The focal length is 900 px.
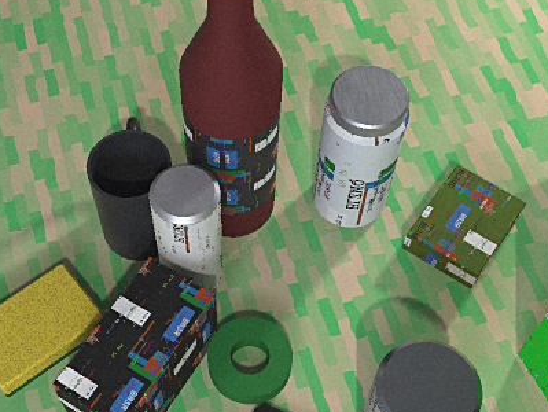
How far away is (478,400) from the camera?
0.613 meters

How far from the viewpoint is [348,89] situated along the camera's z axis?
69.0 centimetres

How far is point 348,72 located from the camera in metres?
0.699

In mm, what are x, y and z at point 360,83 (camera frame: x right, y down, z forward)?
(66, -94, 694)

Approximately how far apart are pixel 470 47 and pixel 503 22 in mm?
50

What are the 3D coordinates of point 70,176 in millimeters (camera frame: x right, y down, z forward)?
(-188, -27, 822)

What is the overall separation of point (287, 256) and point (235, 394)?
142mm

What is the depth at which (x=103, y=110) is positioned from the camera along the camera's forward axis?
861 millimetres

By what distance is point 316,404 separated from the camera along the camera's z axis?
2.360 feet

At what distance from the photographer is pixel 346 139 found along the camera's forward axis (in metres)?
0.690

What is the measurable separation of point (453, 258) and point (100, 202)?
0.977ft

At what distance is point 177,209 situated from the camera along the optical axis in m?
0.653

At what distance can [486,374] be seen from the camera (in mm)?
738

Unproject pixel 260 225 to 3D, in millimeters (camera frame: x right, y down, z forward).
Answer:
(-12, 18, 797)

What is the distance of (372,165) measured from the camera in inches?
28.08
